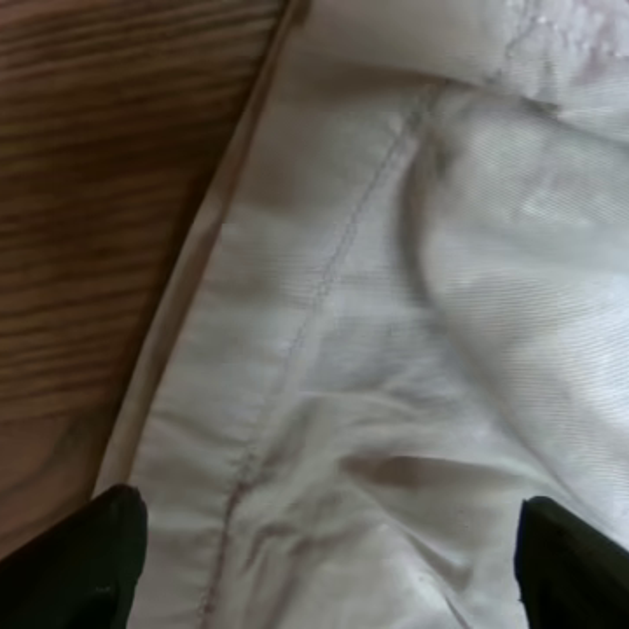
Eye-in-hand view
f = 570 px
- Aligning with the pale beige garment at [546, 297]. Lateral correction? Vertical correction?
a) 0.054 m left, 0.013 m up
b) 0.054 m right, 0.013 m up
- b
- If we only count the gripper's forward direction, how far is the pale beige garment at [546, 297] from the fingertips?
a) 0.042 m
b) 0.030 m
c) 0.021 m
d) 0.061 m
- d
